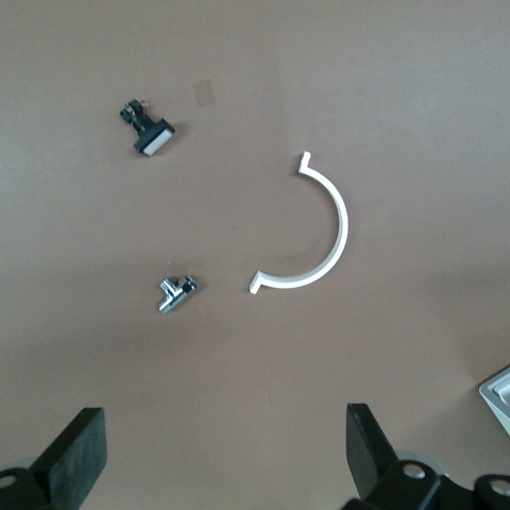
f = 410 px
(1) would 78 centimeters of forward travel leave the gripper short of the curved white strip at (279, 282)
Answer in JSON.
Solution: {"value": false}
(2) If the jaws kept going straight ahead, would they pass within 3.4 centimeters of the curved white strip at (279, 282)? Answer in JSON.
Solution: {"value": false}
